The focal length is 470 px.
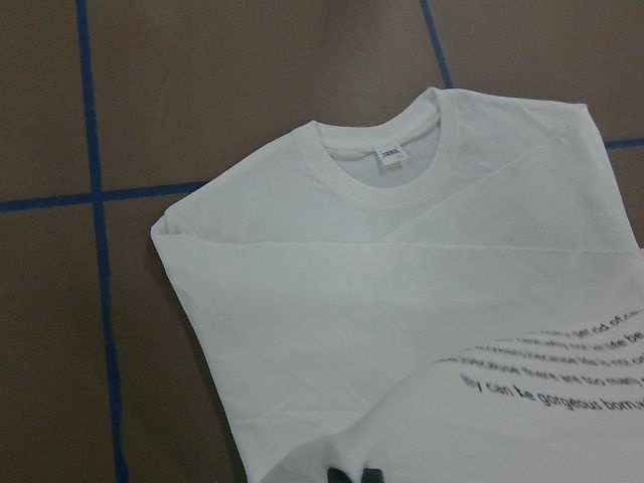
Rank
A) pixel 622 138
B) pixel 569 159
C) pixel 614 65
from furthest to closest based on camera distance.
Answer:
pixel 614 65
pixel 622 138
pixel 569 159

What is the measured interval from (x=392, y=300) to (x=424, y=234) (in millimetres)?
77

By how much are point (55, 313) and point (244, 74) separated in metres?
0.300

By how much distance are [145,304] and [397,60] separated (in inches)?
15.30

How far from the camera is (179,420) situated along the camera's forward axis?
15.69 inches

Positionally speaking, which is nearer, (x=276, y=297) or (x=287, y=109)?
(x=276, y=297)

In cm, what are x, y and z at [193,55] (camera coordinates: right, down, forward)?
(-13.8, -20.1, 50.0)

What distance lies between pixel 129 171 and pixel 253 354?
0.698 feet

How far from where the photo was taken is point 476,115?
513mm

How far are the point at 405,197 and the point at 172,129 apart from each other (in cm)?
24.5

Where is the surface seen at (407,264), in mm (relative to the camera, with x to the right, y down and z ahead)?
(83, 19, 458)

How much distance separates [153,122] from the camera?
1.543 feet

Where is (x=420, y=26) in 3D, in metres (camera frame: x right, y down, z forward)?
(0.119, -0.266, 0.571)

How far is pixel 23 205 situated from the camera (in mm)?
426

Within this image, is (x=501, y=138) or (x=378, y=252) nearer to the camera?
(x=378, y=252)

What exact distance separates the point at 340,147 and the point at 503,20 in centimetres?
31.2

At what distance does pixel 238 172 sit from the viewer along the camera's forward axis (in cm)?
46.0

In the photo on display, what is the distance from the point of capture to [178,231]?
43.6cm

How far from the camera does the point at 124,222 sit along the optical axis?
436 millimetres

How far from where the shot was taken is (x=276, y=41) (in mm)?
524

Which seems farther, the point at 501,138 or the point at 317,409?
the point at 501,138

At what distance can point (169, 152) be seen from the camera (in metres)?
0.464

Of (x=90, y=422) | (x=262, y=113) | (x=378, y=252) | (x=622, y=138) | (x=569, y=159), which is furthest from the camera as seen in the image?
(x=622, y=138)
